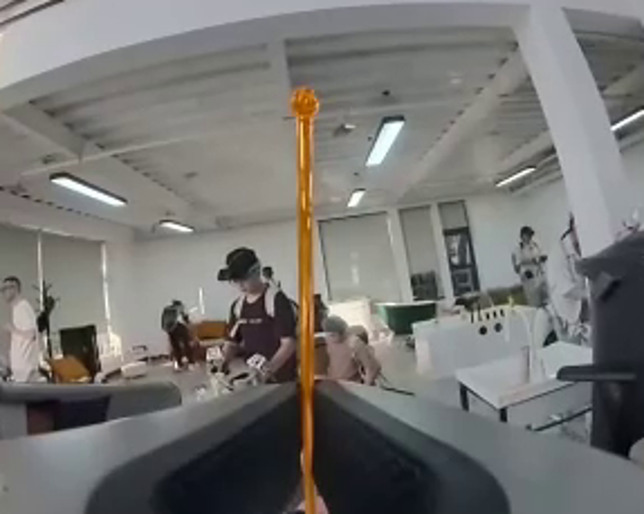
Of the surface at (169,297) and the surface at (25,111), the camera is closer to the surface at (25,111).
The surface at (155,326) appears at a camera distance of 5.1 m.
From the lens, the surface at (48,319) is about 3.9 m away.
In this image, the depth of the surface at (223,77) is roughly 2.2 m.
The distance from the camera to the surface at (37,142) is 2.4 m.
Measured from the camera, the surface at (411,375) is 4.2 m away.
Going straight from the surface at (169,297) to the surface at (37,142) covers 3.2 m.
